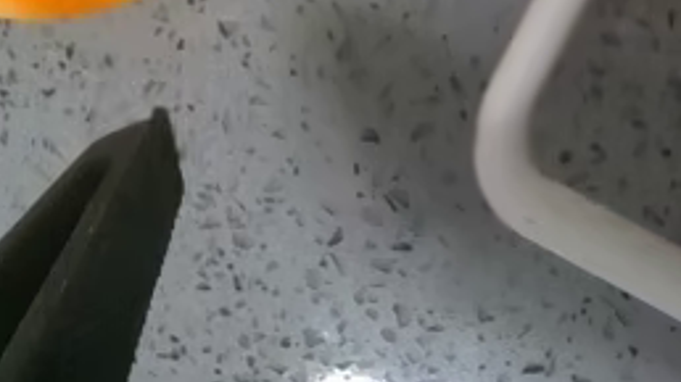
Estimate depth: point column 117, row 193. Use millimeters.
~105 mm.
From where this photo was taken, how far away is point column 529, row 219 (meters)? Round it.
~0.13 m.
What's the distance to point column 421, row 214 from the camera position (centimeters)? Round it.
~17 cm.
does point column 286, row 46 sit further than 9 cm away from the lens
Yep.
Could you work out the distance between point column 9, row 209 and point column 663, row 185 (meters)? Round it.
~0.14 m.
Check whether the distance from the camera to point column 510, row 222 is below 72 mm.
Nope.
